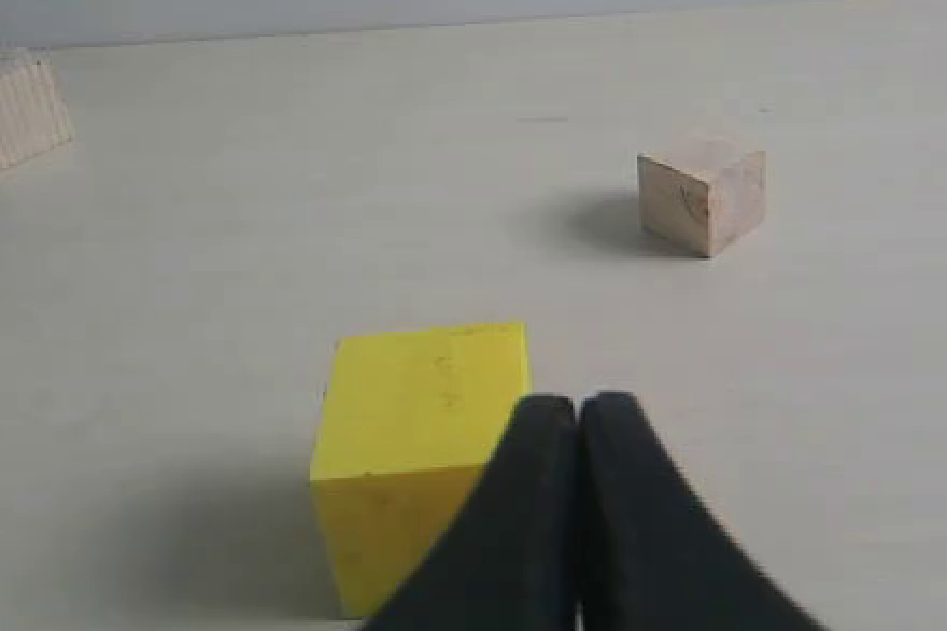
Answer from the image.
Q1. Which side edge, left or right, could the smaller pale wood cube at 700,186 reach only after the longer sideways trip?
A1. left

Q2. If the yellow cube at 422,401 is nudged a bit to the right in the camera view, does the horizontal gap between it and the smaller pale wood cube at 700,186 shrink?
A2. yes

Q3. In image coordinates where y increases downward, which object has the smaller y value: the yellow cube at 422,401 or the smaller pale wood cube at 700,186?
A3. the smaller pale wood cube

